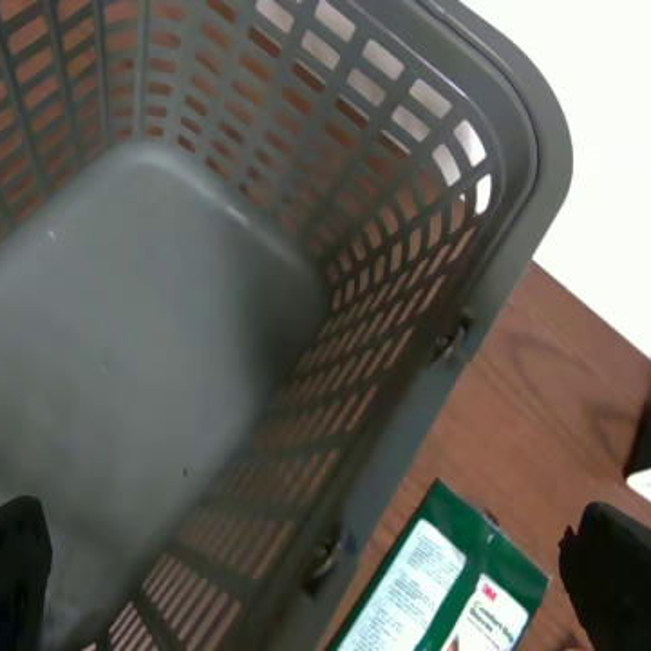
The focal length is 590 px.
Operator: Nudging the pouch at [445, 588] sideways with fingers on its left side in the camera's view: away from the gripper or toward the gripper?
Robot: away from the gripper
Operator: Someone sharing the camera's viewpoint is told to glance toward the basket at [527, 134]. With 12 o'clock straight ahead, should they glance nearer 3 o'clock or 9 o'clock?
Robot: 3 o'clock
